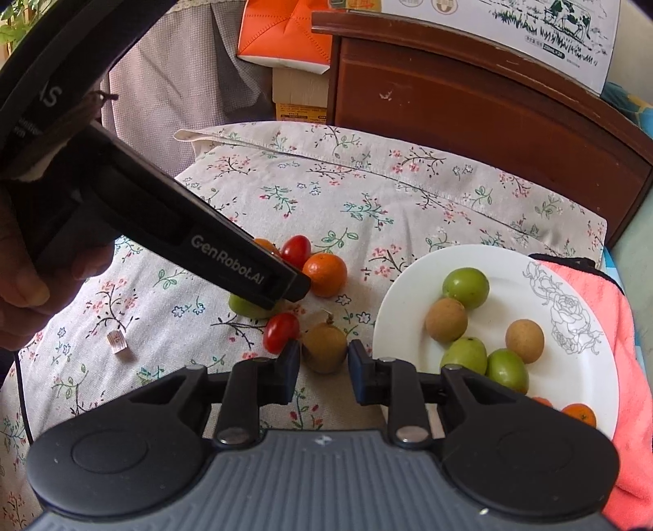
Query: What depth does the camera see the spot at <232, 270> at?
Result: Around 10.0 cm
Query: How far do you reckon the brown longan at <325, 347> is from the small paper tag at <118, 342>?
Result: Around 14.1 cm
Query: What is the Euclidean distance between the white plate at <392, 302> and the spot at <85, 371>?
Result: Around 21.2 cm
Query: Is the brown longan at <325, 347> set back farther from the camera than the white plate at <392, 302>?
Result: Nope
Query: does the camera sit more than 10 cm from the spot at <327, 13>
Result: Yep
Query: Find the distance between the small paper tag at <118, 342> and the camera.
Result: Around 16.6 cm
